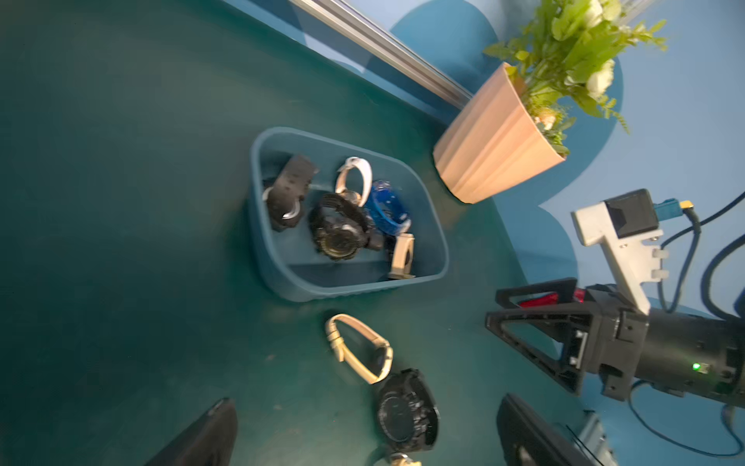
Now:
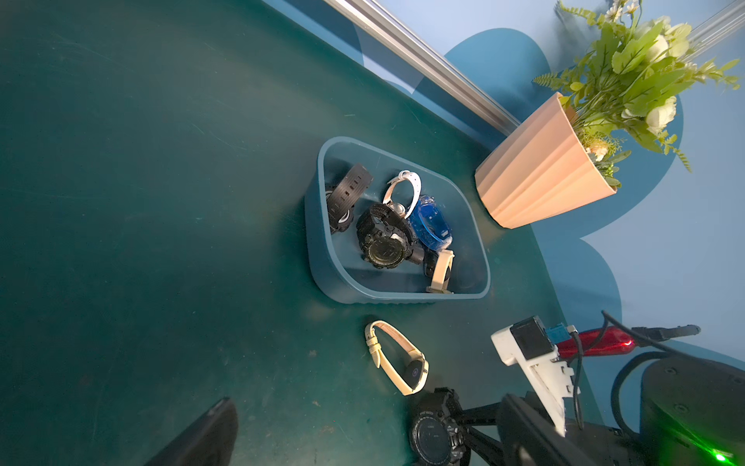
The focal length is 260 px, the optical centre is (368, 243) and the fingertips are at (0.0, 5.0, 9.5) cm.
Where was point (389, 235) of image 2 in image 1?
[340, 226]
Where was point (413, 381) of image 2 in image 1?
[378, 368]
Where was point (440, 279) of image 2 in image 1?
[400, 264]
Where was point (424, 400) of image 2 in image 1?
[389, 383]
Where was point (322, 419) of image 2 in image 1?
[286, 422]
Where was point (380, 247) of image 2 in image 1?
[334, 239]
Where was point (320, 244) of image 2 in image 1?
[262, 245]
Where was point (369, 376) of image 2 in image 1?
[333, 371]
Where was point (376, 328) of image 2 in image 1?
[337, 322]
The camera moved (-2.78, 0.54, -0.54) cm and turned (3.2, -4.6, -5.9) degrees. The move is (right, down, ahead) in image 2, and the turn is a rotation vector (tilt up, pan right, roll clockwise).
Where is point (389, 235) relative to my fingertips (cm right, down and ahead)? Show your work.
Match in image 1: (340, 226)
Lens distortion: small
With the camera's turn undone = (340, 226) rotated by (-3.2, 4.6, 5.9) degrees = (362, 239)
Shift in x = 362 - 389 = -27 px
Pixels from centre = 362 - 368 = -6 px
Depth = (focal length × move right - pixels from centre × move ahead) / shift = (260 × (-2.78) - (-6) × (-0.54)) / (-27) = (-722.8 - 3.24) / (-27) = -726.04 / (-27) = 26.9 cm
Right of the camera = (x - centre x) × depth / focal length = (389 - 368) × 26.9 / 260 = 2.2 cm
Down from the camera = (y - centre y) × depth / focal length = (235 - 243) × 26.9 / 260 = -0.8 cm
Offset = (right, down, depth) - fingertips = (2.2, -0.8, 26.9) - (0.0, 5.0, 9.5) = (2.2, -5.8, 17.4) cm
Between the fingers? no
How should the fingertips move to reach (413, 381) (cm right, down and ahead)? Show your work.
Match in image 1: (378, 368)
Lens distortion: small
With the camera's turn undone = (378, 368) rotated by (-3.2, 4.6, 5.9) degrees = (385, 388)
Shift in x = 385 - 413 = -28 px
Pixels from centre = 385 - 368 = 17 px
Depth = (focal length × move right - pixels from centre × move ahead) / shift = (260 × (-2.78) - 17 × (-0.54)) / (-28) = (-722.8 - (-9.18)) / (-28) = -713.62 / (-28) = 25.5 cm
Right of the camera ≈ 4.4 cm
Down from the camera ≈ 12.6 cm
Offset = (right, down, depth) - fingertips = (4.4, 12.6, 25.5) - (0.0, 5.0, 9.5) = (4.4, 7.6, 16.0) cm
Between the fingers? no
